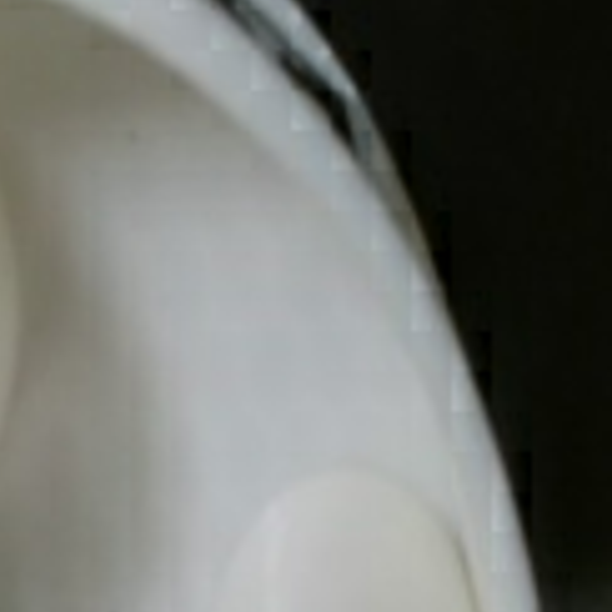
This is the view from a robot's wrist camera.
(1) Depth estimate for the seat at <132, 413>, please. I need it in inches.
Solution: 3.4 in from the camera.
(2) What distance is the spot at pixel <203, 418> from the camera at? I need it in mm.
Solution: I'd say 86 mm.
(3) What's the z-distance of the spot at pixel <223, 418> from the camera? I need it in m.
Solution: It's about 0.085 m away.
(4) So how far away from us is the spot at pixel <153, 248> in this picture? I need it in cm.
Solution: The camera is 8.1 cm from the spot at pixel <153, 248>.
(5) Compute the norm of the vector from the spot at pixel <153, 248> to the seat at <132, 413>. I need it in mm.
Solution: About 12 mm apart.
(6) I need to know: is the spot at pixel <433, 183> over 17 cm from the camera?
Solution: nope
